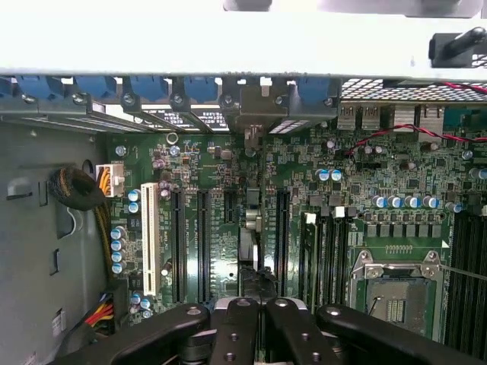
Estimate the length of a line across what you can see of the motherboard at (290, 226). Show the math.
Real span ~ 27.4 cm
Edges: (112, 216), (453, 236)
Apparent span = sqrt((453 - 112)**2 + (236 - 216)**2) = 342 px
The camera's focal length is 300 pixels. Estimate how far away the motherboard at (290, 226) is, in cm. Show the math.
Depth = focal length * real span / apparent span = 300 * 27.4 / 342 = 24.0 cm
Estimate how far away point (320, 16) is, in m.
0.078
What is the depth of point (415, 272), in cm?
24.0
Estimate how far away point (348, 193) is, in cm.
23.5
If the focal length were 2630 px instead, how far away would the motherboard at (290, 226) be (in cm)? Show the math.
Depth = focal length * real span / apparent span = 2630 * 27.4 / 342 = 210.7 cm
